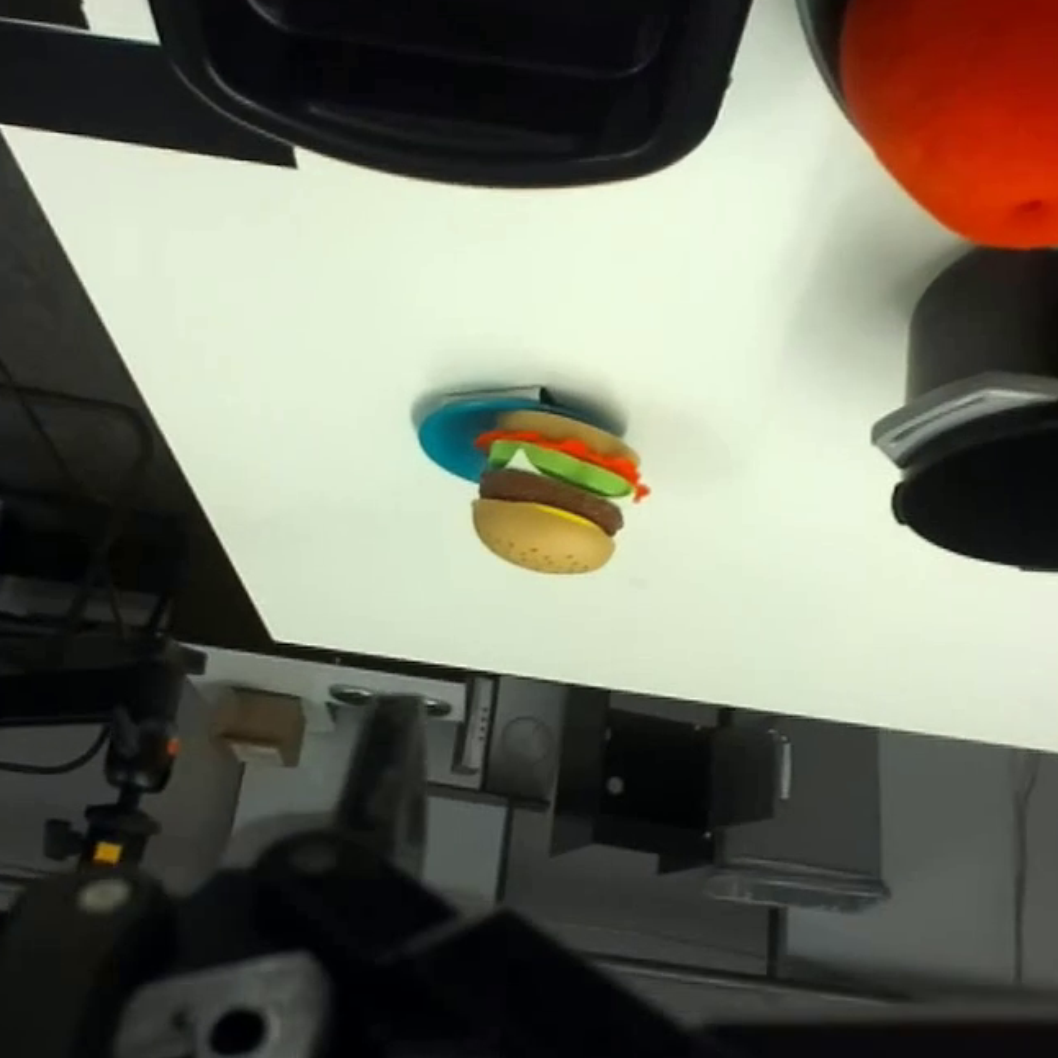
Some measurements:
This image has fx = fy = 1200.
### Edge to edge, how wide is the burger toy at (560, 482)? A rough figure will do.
about 3 in

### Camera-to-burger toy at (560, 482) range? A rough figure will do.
about 21 in

